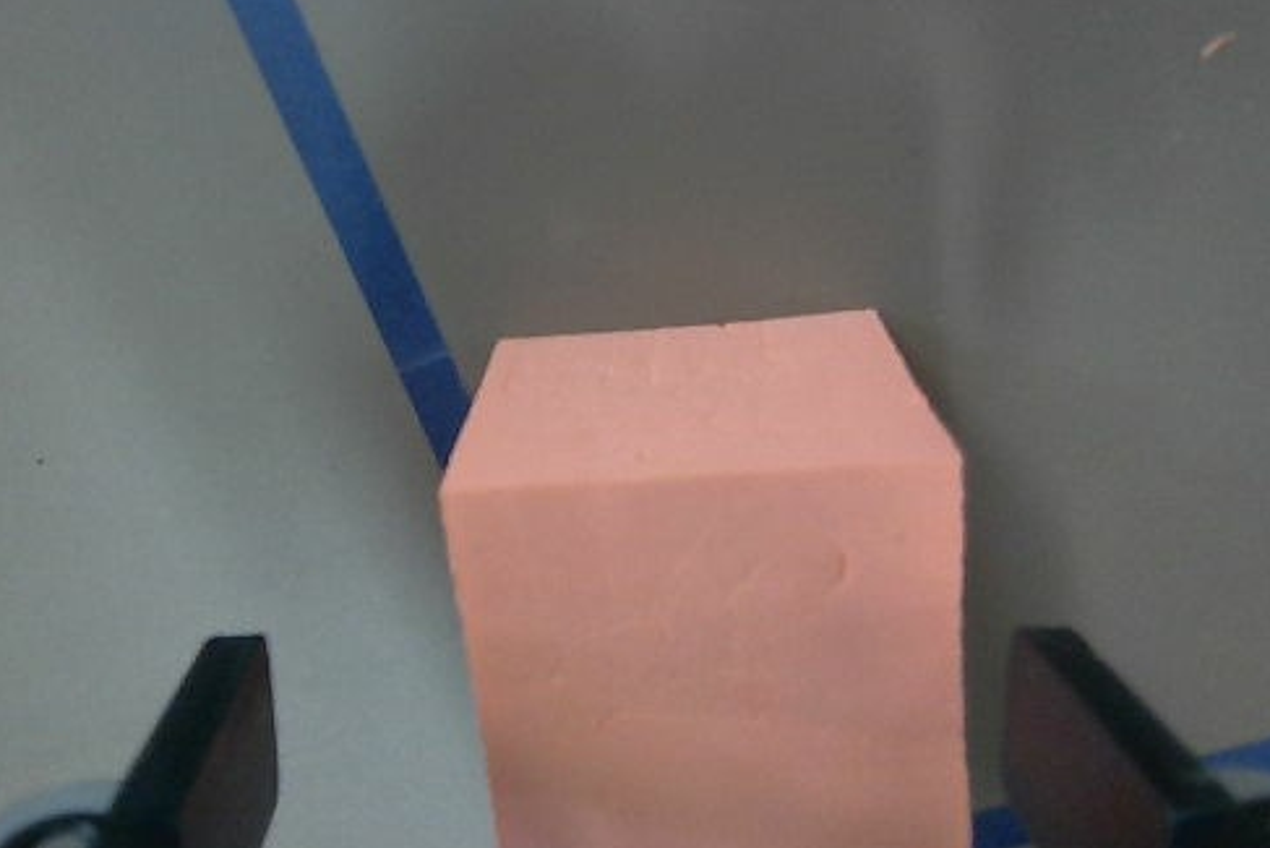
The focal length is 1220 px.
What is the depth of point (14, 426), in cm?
21.6
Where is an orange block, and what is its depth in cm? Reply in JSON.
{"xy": [705, 520], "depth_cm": 14.6}
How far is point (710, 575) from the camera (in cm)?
14.8
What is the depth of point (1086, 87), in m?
0.182
